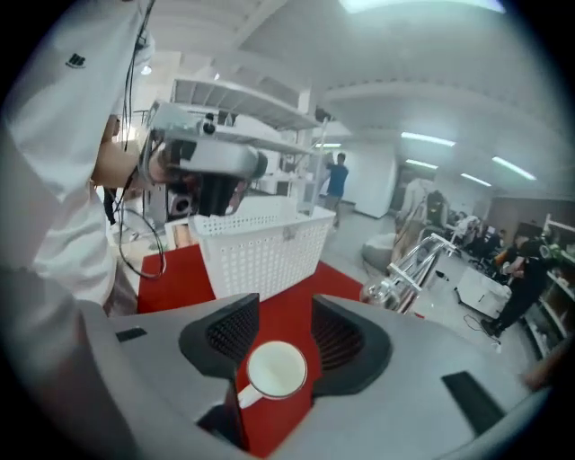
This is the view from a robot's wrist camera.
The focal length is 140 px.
Prompt: The basket located at (x=260, y=247) — depth? A rough figure will do.
Response: Roughly 26 cm

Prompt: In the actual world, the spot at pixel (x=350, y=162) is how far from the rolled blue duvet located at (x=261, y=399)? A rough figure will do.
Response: Not in the image

Prompt: Camera distance of the spot at pixel (x=172, y=296)? A rough figure will do.
Response: Roughly 29 cm

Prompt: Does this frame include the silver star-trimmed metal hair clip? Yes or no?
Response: No

